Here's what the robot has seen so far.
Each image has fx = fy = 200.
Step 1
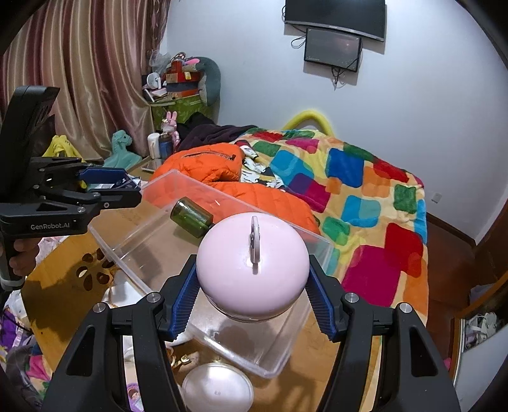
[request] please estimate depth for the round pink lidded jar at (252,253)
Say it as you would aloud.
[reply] Nine centimetres.
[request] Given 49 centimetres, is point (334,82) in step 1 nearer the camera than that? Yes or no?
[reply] No.
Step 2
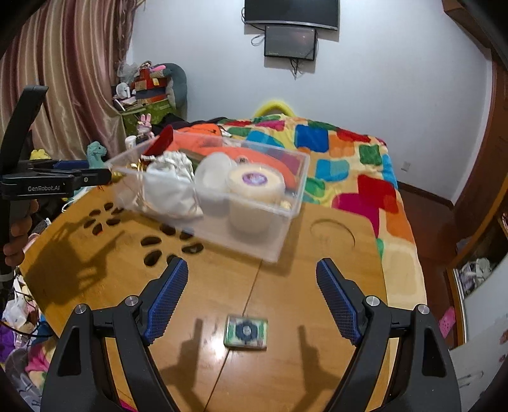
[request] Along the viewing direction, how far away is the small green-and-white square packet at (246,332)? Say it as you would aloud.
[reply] Fourteen centimetres.
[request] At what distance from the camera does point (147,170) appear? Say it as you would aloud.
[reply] Twenty-three centimetres.
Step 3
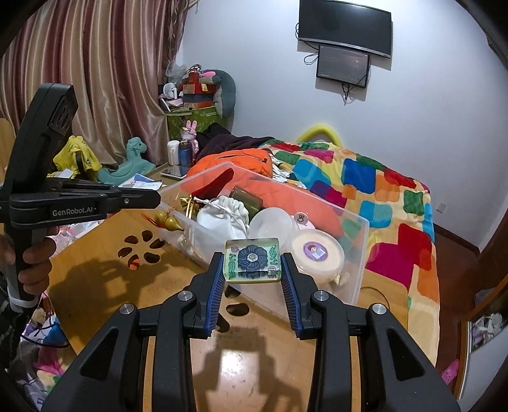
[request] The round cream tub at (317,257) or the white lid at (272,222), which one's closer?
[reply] The round cream tub.
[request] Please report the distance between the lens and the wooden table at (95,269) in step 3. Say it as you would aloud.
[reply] Twenty centimetres.
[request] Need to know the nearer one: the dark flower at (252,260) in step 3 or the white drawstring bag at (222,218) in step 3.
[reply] The dark flower.
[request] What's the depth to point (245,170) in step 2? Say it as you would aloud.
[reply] Twenty-three centimetres.
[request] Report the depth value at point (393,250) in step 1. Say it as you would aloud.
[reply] Forty-one centimetres.
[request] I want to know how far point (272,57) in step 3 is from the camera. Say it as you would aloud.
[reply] One hundred thirty centimetres.
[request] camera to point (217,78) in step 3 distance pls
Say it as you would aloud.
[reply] One hundred forty-seven centimetres.
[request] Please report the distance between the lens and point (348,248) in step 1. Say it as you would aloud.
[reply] Forty-seven centimetres.
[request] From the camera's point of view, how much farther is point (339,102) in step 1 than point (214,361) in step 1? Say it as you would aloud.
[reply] One hundred five centimetres.
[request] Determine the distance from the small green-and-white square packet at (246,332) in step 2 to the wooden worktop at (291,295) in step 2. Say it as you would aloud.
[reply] Six centimetres.
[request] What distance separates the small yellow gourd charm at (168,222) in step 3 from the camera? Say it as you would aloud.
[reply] Twenty centimetres.
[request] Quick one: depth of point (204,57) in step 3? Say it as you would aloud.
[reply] One hundred fifty-six centimetres.
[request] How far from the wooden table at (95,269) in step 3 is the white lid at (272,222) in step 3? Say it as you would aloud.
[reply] Twenty-six centimetres.
